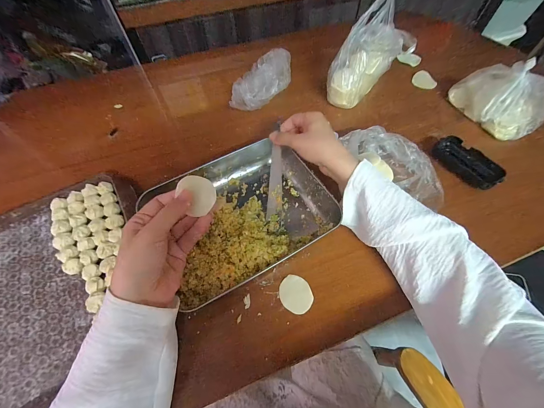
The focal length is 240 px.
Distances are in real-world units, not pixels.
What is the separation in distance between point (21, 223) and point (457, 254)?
24.34 inches

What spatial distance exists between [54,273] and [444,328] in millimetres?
510

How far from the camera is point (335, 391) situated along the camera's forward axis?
1.513 feet

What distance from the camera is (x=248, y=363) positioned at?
0.935 feet

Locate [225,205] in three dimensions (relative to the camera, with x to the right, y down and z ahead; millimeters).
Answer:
(-67, 3, 345)

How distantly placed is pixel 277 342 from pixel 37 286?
1.114ft

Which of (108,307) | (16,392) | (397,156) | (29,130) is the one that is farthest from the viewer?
(29,130)

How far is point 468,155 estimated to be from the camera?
417 mm

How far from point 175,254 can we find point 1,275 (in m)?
0.289

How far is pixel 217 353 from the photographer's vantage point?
0.951 feet

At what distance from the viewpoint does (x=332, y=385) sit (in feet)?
1.540

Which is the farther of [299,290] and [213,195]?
[299,290]

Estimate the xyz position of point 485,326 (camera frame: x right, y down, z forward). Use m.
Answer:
(0.205, 0.118, 0.228)

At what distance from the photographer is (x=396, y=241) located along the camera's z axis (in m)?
0.287

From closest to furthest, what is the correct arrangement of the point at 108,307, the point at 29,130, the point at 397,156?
the point at 108,307 < the point at 397,156 < the point at 29,130

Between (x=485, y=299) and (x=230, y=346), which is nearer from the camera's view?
(x=485, y=299)

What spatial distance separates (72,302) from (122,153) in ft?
0.990

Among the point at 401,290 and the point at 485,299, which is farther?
the point at 401,290

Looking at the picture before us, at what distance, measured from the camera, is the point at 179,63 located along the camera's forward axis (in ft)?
2.568

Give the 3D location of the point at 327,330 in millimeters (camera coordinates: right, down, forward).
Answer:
(69, 158, 297)

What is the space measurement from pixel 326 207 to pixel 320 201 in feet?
0.045

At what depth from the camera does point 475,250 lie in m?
0.264

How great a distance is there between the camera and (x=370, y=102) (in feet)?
1.711
